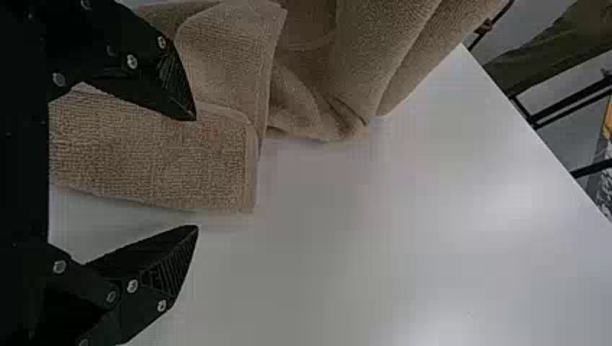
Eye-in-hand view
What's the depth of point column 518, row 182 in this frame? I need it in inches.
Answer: Roughly 17.2 in.
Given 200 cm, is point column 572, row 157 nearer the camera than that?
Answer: no
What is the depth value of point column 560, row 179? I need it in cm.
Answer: Maybe 48.9 cm.
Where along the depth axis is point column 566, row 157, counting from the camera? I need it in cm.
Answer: Somewhere near 264.4 cm.
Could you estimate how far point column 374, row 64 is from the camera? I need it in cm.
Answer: The depth is 23.4 cm.
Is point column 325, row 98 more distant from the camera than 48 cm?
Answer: no
